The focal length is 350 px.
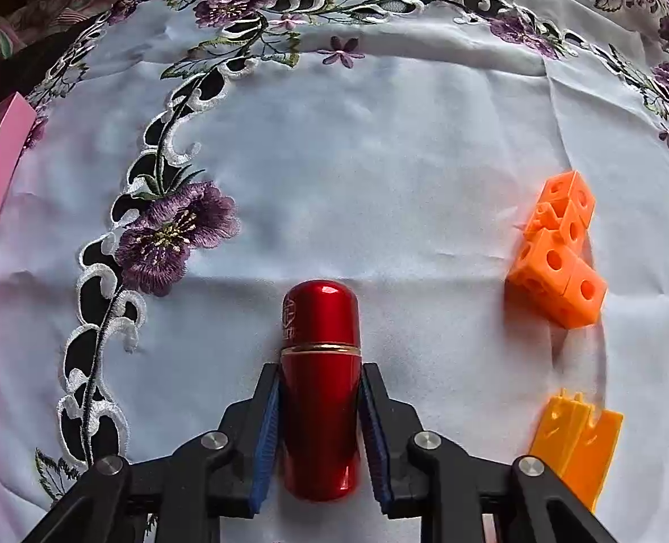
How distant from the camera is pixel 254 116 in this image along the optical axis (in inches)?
6.50

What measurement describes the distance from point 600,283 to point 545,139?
0.297 feet

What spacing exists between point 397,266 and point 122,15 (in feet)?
1.153

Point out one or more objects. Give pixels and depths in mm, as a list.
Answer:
- orange slotted block (577,442): 86 mm
- embroidered white tablecloth (384,158): 154 mm
- glossy red capsule-shaped case (322,323): 107 mm

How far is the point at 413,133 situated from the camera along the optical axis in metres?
0.159

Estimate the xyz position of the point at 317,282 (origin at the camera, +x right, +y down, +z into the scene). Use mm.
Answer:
(-6, 4, 113)

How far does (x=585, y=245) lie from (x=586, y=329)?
4.0 cm

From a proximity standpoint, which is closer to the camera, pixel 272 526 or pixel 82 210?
pixel 272 526

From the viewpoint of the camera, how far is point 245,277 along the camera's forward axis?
0.442ft

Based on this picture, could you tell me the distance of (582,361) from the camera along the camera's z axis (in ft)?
0.386

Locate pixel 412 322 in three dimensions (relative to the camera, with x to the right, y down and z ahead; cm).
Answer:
(2.9, 1.9, 12.7)

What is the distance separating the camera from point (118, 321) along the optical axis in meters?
0.129

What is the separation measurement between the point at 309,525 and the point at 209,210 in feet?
0.442

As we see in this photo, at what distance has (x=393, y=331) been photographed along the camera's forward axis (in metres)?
0.126

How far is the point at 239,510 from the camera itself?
0.060 metres

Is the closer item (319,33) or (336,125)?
(336,125)

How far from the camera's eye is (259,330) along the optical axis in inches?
5.01

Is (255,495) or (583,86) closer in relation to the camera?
(255,495)
